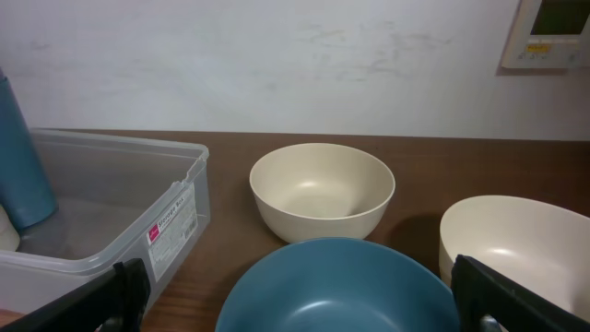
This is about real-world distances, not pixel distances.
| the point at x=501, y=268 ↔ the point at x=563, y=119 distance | 472mm |
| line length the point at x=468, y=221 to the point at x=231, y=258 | 256mm |
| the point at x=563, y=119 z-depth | 591mm |
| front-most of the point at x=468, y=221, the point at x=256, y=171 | The point at x=468, y=221 |
